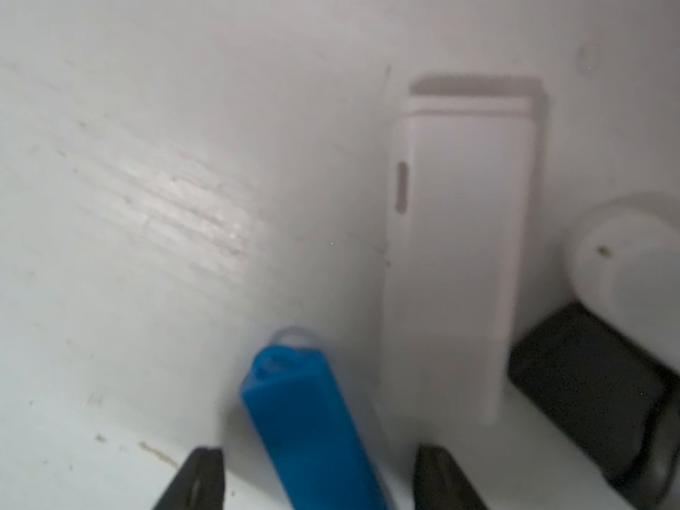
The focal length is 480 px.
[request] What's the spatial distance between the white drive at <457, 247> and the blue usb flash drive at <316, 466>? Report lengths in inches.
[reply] 1.8 in
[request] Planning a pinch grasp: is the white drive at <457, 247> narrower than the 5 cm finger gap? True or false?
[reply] true
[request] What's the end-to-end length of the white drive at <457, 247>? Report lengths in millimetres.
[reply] 61 mm
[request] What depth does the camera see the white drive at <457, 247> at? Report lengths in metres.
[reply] 0.078 m
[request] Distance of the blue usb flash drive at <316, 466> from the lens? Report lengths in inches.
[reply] 3.4 in
